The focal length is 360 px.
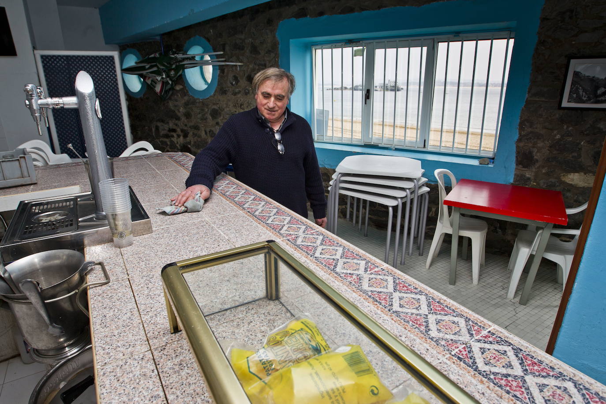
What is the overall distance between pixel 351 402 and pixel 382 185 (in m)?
2.66

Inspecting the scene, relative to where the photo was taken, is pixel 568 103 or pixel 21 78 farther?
pixel 21 78

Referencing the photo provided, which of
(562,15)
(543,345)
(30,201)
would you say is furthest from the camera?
(562,15)

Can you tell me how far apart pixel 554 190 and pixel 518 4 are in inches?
57.6

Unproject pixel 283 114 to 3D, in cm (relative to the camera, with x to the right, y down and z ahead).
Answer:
(-11, -50, 205)

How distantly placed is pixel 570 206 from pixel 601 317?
1.85 metres

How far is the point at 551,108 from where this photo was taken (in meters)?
2.80

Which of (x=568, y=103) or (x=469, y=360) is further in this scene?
(x=568, y=103)

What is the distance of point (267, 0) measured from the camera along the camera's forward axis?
3393mm

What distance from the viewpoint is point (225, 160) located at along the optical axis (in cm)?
202

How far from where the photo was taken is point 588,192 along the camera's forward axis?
2752mm

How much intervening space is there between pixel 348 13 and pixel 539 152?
2.18m

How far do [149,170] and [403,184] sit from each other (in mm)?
1872

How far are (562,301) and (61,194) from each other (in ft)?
7.81

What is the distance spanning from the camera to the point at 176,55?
5.41 metres

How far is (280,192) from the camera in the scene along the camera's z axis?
6.72 ft

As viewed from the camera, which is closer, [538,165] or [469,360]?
[469,360]

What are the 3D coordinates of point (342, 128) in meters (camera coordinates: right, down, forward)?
(0.47, -0.88, 4.32)

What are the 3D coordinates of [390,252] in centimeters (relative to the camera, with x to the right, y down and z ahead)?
(83, 48, 339)

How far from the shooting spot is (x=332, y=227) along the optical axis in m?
3.16

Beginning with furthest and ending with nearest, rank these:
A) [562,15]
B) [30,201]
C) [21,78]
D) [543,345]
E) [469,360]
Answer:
[21,78]
[562,15]
[543,345]
[30,201]
[469,360]

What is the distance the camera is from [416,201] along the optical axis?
2912mm

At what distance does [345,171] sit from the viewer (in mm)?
3002
